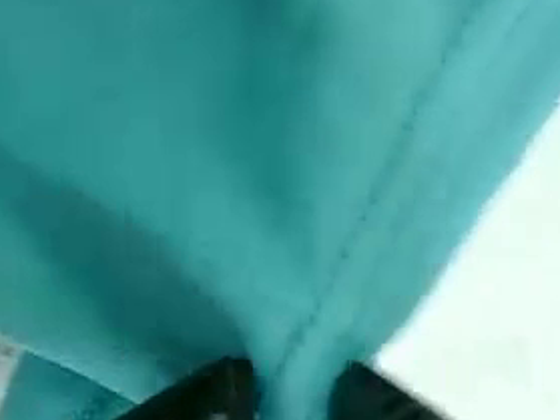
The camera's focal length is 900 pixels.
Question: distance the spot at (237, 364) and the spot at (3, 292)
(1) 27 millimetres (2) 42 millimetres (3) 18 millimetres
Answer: 2

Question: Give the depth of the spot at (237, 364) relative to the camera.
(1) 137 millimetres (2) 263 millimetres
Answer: 1

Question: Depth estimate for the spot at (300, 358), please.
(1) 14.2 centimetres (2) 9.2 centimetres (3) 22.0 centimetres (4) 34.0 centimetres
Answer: 1

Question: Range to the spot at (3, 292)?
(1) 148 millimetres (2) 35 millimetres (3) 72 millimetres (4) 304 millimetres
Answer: 1

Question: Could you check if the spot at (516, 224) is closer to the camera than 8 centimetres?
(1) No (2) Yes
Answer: 1

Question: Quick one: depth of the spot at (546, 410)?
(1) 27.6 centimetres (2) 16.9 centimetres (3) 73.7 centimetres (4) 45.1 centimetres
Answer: 2

